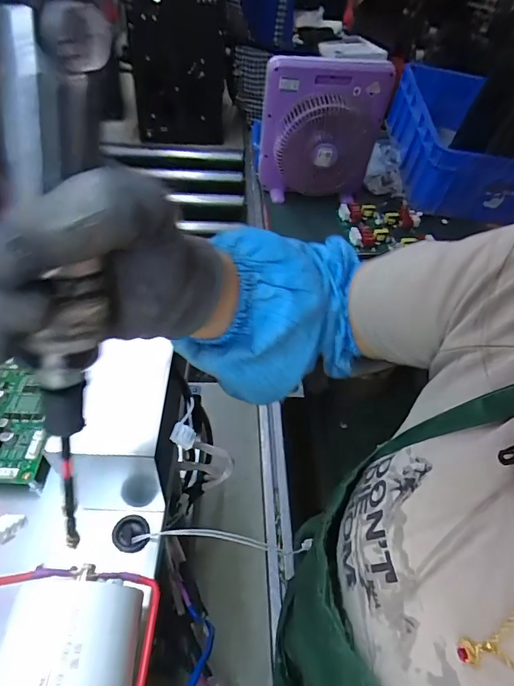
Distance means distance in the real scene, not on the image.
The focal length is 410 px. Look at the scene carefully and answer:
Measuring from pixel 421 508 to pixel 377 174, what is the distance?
1.211 m

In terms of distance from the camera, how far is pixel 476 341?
0.753 feet

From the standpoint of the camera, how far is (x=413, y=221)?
1.133 metres

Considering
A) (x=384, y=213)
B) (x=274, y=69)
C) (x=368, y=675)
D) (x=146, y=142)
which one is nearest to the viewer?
(x=368, y=675)

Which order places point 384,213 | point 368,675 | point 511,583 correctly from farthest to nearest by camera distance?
point 384,213
point 368,675
point 511,583

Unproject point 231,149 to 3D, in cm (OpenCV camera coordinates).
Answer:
(-8.7, -65.1, 137.4)

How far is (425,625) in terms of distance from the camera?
209 millimetres

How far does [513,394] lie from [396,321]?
9.3cm

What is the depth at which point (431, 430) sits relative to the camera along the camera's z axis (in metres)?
0.240

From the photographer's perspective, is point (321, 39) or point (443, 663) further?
point (321, 39)

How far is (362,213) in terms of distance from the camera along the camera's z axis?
1.139 metres

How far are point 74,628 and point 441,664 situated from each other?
0.191 m

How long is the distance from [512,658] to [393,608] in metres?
0.060

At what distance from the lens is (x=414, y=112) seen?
125.9 cm

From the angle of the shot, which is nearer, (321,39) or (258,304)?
(258,304)

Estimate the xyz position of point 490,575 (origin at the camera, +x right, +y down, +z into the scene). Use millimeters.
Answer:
(109, 108, 190)

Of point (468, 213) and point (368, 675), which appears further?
point (468, 213)

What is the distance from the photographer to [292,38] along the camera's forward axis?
5.685ft

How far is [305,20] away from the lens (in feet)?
5.805

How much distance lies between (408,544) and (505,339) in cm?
12.2

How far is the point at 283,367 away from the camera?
285 millimetres

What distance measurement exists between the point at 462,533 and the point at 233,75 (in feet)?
4.798

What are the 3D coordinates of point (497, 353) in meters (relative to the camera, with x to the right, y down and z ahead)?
(0.129, 0.006, 0.219)
